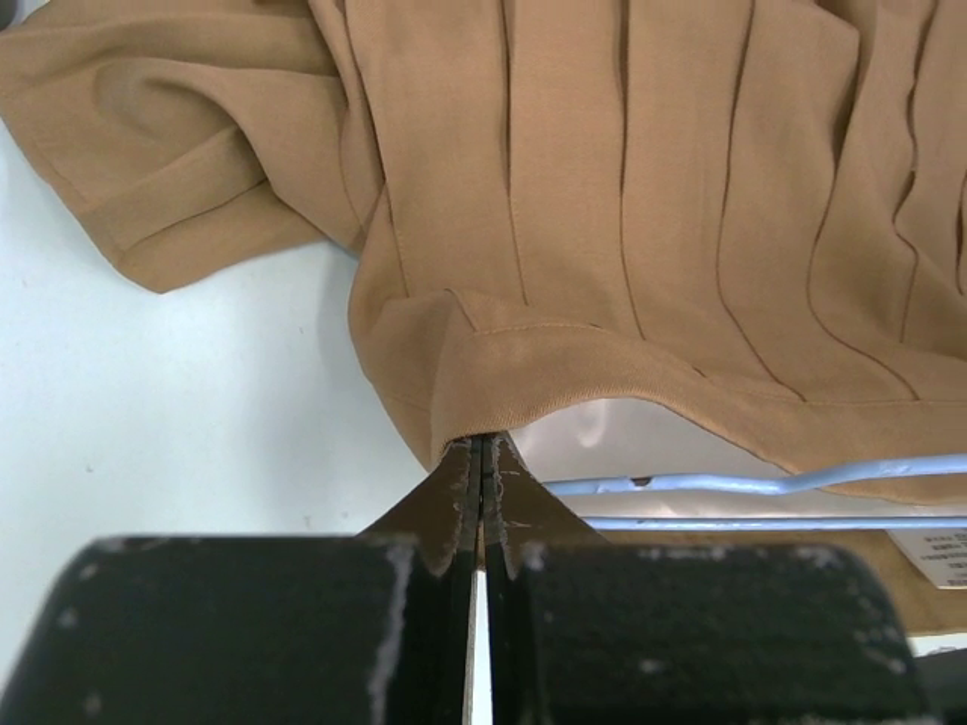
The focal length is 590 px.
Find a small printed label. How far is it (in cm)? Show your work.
Position in the image: (934, 550)
Edges: (927, 530), (927, 577)
Apparent size = 577 - 530 = 47 px
Physical size ~ 1.9 cm
Depth = focal length * physical size / apparent size = 590 * 1.9 / 47 = 23.9 cm
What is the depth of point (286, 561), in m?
0.034
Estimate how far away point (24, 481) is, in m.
0.220
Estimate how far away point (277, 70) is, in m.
0.229
